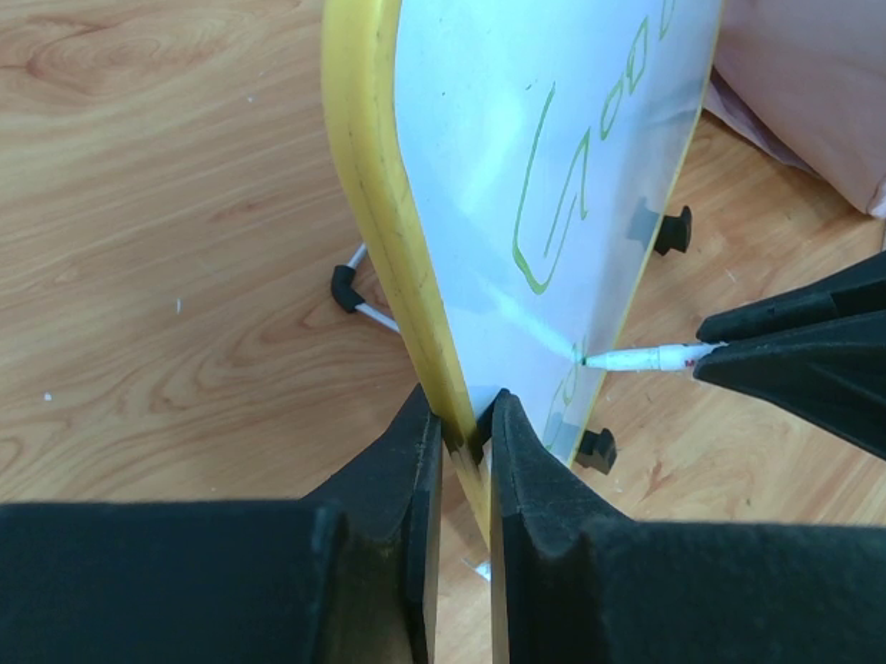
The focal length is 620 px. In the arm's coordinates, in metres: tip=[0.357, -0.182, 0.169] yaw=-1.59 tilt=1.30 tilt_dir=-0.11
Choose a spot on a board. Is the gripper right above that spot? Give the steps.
Board: pixel (514, 90)
Spot straight below the gripper: (466, 403)
Error right in the picture: about -0.014 m, ignoring height (the point only appears right of the landing spot because of the viewpoint)
Error up in the picture: about 0.036 m
Picture right, in the arm's axes = (cos(yaw), sin(yaw)) = (cos(-1.59), sin(-1.59)) = (-0.019, -1.000)
Picture up, in the arm's axes = (-sin(yaw), cos(yaw)) = (1.000, -0.019)
Move = error right * picture right + error up * picture up = -0.014 * (-0.019, -1.000) + 0.036 * (1.000, -0.019) = (0.036, 0.013) m
Goal = tip + move = (0.357, -0.182) + (0.036, 0.013) = (0.393, -0.169) m
Length of the move = sqrt(0.036^2 + 0.013^2) = 0.038 m
Lined up (within 0.02 m)? 0.038 >= 0.02, so no
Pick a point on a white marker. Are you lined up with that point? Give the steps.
White marker: pixel (670, 357)
Spot straight below the gripper: (466, 403)
Error right in the picture: about 0.094 m
Error up in the picture: about 0.042 m
Picture right, in the arm's axes = (cos(yaw), sin(yaw)) = (cos(-1.59), sin(-1.59)) = (-0.019, -1.000)
Picture up, in the arm's axes = (-sin(yaw), cos(yaw)) = (1.000, -0.019)
Move = error right * picture right + error up * picture up = 0.094 * (-0.019, -1.000) + 0.042 * (1.000, -0.019) = (0.040, -0.095) m
Goal = tip + move = (0.357, -0.182) + (0.040, -0.095) = (0.397, -0.277) m
Length of the move = sqrt(0.040^2 + (-0.095)^2) = 0.103 m
Lined up (within 0.02 m)? 0.103 >= 0.02, so no
